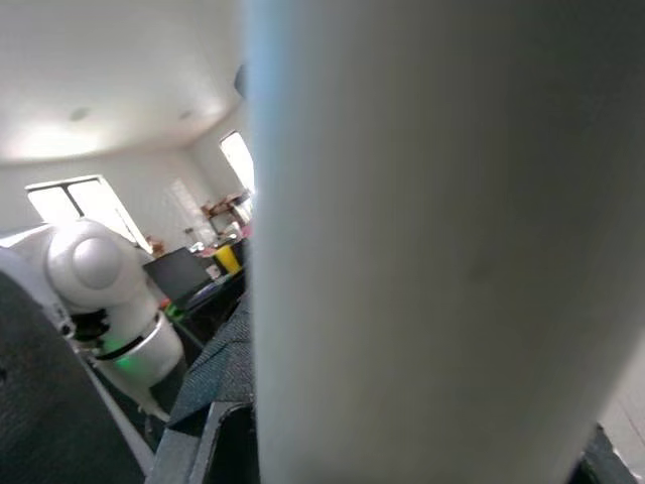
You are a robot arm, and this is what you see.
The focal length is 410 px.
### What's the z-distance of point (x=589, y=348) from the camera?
5.2 cm

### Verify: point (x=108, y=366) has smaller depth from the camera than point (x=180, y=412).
no

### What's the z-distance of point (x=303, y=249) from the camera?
5.1 cm

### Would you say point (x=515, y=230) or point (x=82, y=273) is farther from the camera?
point (x=82, y=273)

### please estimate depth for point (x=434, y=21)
3.9 cm

